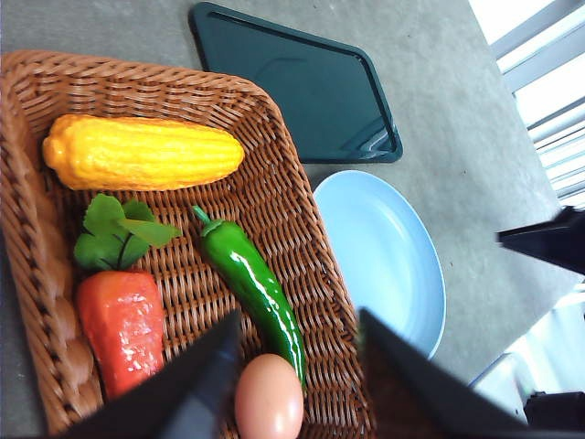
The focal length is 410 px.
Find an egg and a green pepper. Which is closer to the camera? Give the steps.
Egg: pixel (269, 398), depth ≈ 25.1 cm
Green pepper: pixel (251, 284), depth ≈ 29.0 cm
Compare the depths: 25.1 < 29.0
Answer: egg
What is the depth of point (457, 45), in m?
0.845
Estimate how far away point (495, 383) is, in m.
0.506
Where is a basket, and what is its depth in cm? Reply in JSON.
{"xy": [274, 187], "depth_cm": 32.9}
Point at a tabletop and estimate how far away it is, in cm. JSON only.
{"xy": [439, 100], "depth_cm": 69.7}
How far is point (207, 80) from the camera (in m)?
0.298
